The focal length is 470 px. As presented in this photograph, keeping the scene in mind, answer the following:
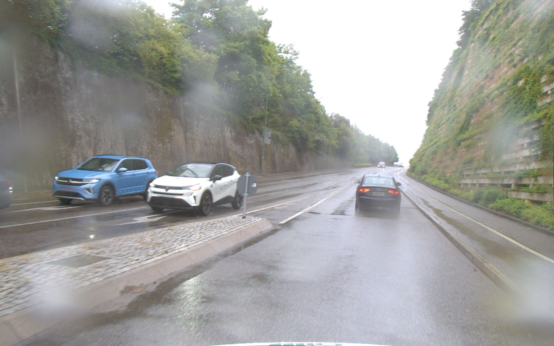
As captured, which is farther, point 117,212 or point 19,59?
point 19,59

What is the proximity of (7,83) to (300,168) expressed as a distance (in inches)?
1539

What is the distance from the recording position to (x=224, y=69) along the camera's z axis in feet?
122

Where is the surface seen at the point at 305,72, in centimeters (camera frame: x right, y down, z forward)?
(305, -1160, 5821)

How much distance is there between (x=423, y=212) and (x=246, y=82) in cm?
2103

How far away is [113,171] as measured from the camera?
50.4 ft

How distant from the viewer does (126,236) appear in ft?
27.8

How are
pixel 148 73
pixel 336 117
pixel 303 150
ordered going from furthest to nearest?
pixel 336 117 → pixel 303 150 → pixel 148 73

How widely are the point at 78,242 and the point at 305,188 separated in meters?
20.5

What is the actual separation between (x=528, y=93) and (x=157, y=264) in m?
21.6

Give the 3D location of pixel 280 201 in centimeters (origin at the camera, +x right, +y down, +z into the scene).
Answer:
(-3, 123, 1911)

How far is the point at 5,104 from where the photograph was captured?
16.0 meters

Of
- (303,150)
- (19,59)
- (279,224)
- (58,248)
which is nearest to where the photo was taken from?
(58,248)

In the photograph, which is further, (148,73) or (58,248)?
(148,73)

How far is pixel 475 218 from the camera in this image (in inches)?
604

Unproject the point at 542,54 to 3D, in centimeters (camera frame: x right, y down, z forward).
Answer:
(1313, -554, 2343)

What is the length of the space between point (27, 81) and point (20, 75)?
374mm

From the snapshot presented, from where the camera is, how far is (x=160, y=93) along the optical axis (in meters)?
25.9

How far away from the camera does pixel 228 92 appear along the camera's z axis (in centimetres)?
3822

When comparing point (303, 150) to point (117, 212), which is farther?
point (303, 150)

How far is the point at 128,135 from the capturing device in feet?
73.4

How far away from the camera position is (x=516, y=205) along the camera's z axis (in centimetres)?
1659

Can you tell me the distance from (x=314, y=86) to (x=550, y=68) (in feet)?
122
